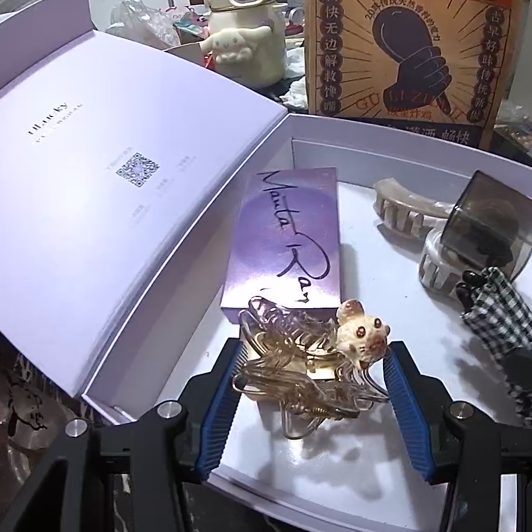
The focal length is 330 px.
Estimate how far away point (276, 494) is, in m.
0.113
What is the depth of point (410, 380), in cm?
8.9
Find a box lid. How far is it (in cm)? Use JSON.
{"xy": [60, 154], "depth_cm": 14.0}
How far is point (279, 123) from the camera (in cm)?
21.2
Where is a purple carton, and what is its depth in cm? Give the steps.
Location: (285, 248)
Edge pixels: (231, 247), (339, 243)
Size in pixels = sqrt((339 - 231)^2 + (247 - 243)^2) = 108 px
Actual size ≈ 4.9 cm
Distance from the camera = focal length * actual size / size in pixels = 330 * 4.9 / 108 = 15.0 cm
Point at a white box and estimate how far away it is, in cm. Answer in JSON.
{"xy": [101, 274], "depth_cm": 12.7}
